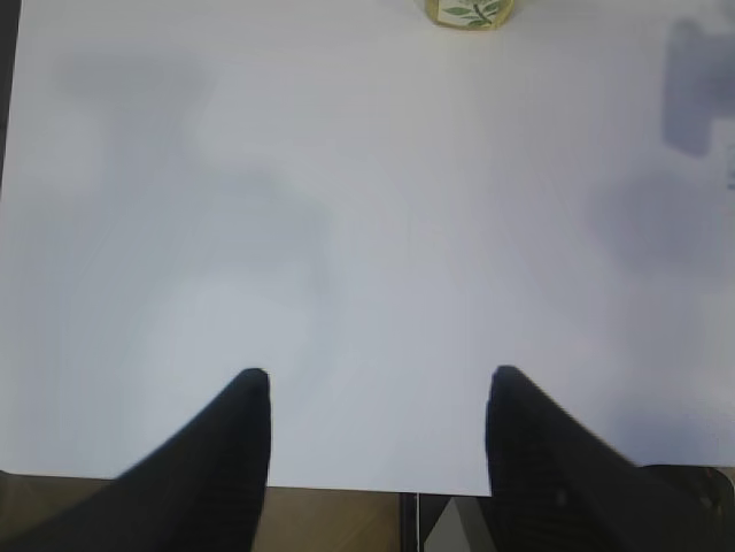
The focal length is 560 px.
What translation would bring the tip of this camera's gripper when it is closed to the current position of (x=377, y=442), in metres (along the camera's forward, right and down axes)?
(0.253, 0.004, 0.089)

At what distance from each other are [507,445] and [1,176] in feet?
1.380

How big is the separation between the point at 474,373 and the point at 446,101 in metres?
0.186

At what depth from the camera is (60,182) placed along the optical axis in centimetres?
39.9

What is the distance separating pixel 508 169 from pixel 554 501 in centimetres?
32.5

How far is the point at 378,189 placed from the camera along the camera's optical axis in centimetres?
38.9

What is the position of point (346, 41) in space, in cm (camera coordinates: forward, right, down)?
(40.0, -1.5, -15.2)

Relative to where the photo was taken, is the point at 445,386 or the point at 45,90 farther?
the point at 45,90

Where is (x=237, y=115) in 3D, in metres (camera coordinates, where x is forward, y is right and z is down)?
(0.398, -0.092, -0.100)

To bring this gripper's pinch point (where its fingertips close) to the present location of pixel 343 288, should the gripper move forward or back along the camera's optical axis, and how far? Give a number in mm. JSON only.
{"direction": "forward", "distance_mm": 263}

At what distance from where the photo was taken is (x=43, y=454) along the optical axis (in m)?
0.382

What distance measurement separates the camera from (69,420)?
1.258 ft

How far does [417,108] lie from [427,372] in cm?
18.0

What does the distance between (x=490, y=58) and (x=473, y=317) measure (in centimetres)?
18.0

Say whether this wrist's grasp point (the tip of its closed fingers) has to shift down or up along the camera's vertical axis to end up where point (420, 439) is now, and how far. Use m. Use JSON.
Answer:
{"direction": "down", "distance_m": 0.087}

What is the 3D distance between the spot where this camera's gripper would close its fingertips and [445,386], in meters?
0.264

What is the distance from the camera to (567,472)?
0.261 feet

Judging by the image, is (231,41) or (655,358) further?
(231,41)

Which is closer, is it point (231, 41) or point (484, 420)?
point (484, 420)

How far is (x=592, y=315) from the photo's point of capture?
0.375m

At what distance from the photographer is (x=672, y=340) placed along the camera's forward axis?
371 mm

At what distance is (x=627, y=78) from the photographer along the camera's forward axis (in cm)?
38.8

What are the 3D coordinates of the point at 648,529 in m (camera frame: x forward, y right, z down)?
(0.065, 0.032, 0.031)

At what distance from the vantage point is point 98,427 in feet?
1.254
